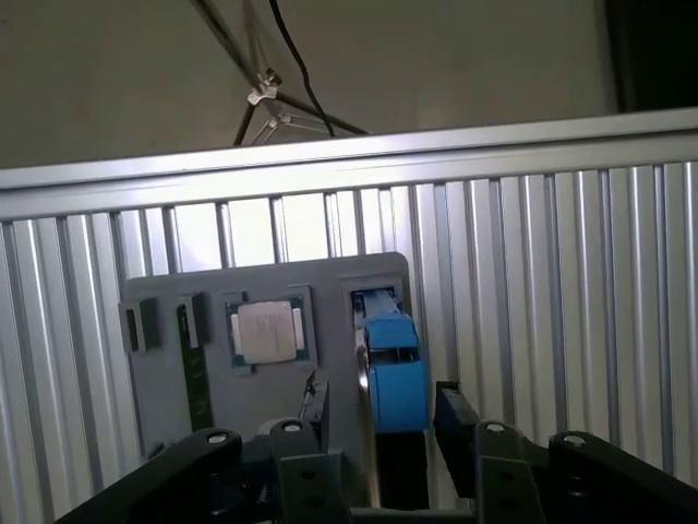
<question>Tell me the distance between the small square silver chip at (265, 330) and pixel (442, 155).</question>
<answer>17.7 centimetres</answer>
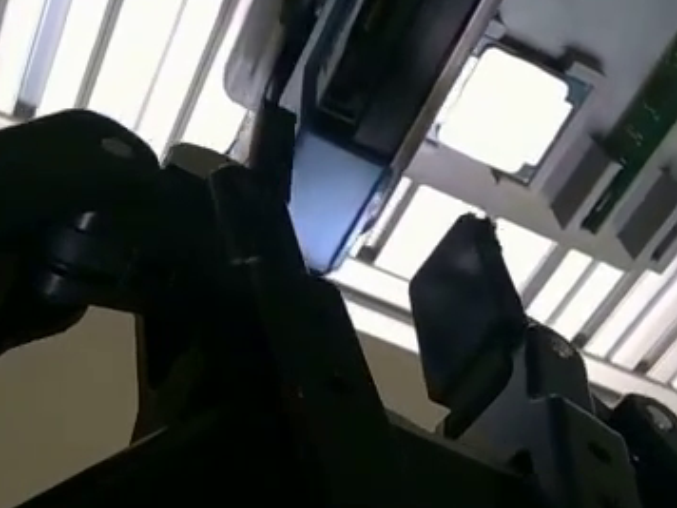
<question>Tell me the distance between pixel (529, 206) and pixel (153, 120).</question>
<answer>16.4 centimetres</answer>
